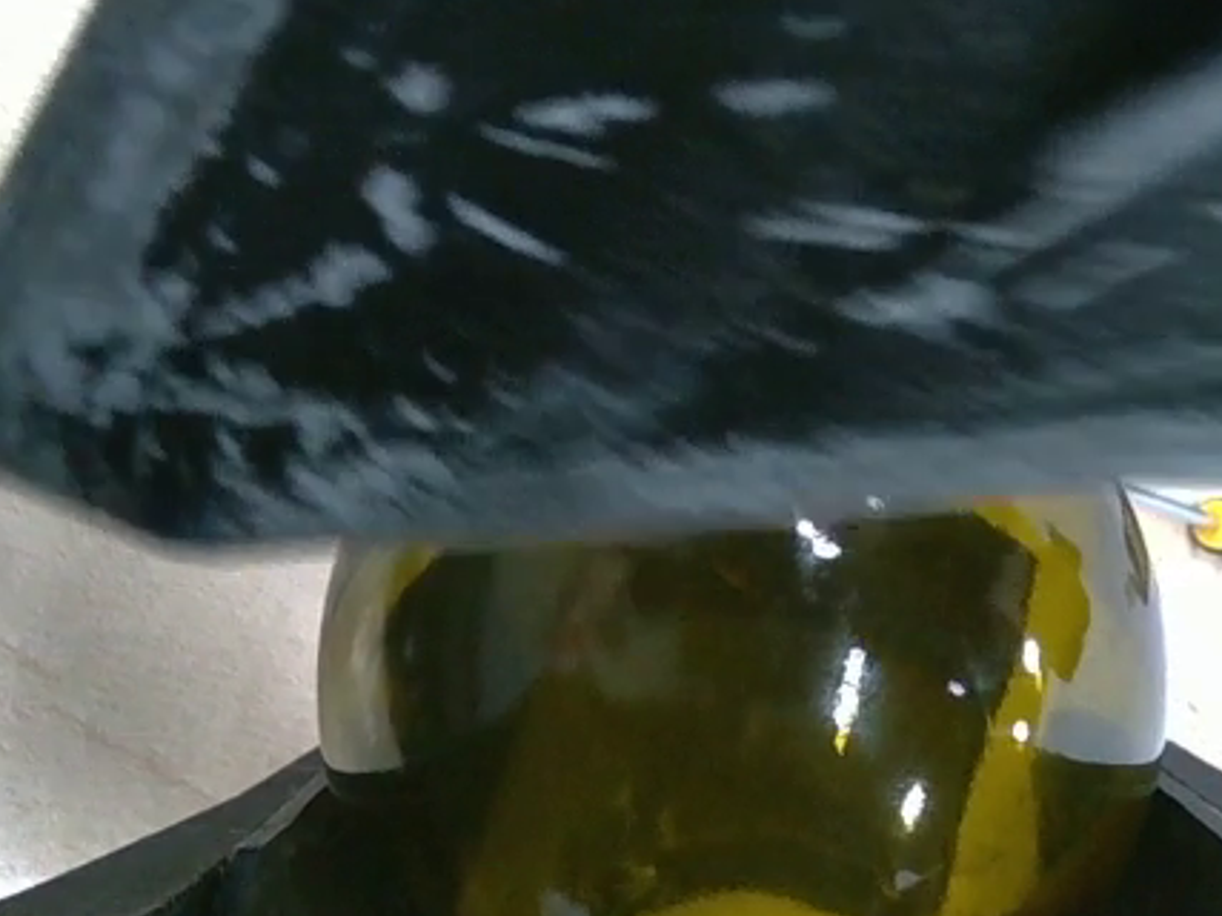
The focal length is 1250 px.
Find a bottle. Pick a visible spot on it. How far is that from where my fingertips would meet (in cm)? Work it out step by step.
Where the fingertips would meet: pixel (746, 725), depth ≈ 14.6 cm
Bottle: pixel (739, 762), depth ≈ 8.0 cm
Ahead = object depth − fingertip depth = 8.0 − 14.6 = -6.6 cm
Right of the fingertips ≈ 0.1 cm
Down from the fingertips ≈ -1.4 cm
Straight-line distance = √(ahead² + right² + down²) = √((-6.6)² + 0.1² + (-1.4)²) = 6.7 cm
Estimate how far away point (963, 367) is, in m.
0.04
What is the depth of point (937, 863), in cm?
8.4
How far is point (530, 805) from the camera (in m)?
0.08
